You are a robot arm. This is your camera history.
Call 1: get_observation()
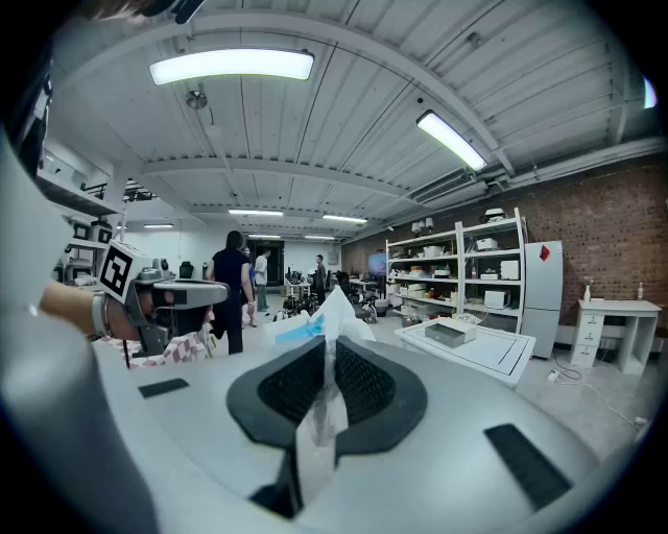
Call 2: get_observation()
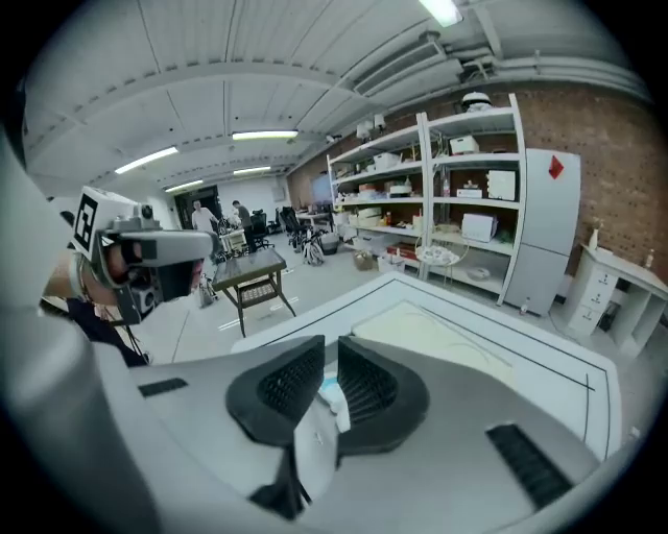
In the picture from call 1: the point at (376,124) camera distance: 1.45 metres
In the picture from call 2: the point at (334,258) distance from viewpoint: 3.06 metres
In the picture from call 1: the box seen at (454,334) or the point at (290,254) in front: The box seen at (454,334)
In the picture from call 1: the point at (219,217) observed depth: 4.40 metres
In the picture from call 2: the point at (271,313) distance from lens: 1.74 metres
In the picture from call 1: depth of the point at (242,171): 1.97 metres
